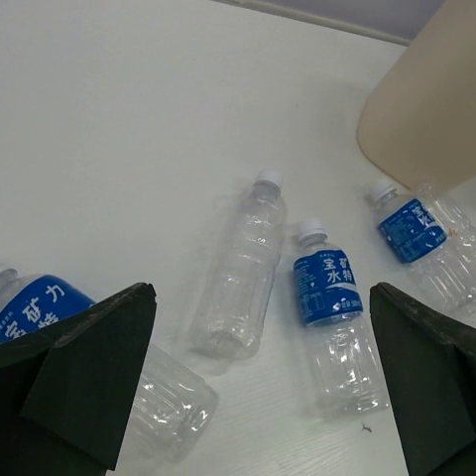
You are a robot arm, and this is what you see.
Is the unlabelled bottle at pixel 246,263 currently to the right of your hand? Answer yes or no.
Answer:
no
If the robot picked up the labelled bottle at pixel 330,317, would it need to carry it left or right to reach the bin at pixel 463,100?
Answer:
right
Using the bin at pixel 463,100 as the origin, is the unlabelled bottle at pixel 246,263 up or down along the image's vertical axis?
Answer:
down
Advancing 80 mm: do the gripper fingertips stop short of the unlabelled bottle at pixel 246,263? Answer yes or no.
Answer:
yes
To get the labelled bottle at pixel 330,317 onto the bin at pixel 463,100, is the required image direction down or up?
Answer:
up
